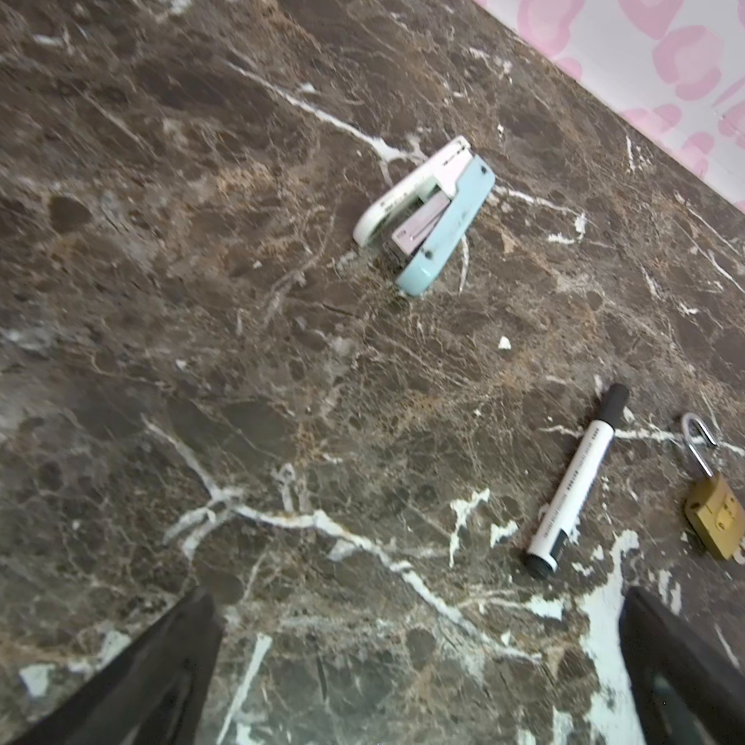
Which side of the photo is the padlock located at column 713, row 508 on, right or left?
Right
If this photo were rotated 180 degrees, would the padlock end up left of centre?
Yes
